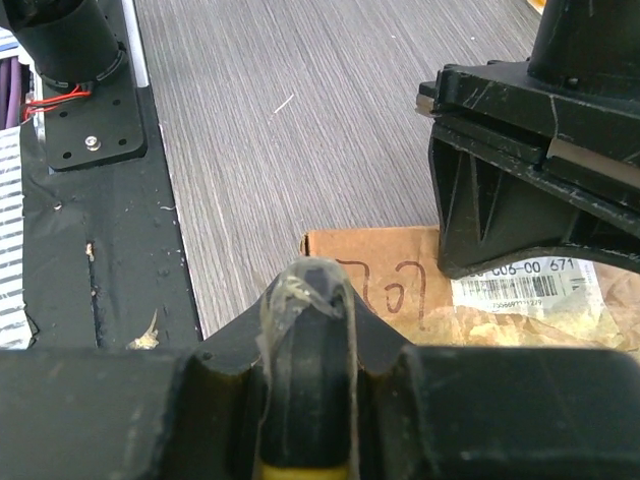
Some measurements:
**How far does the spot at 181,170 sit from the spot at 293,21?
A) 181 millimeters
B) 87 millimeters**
A

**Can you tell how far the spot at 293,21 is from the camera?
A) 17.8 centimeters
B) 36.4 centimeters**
B

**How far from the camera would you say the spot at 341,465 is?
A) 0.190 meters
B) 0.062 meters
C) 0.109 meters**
B

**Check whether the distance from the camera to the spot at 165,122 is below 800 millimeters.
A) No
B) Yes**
B

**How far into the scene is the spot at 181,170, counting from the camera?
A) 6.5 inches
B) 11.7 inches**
B

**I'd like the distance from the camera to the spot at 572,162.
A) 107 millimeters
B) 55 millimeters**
A

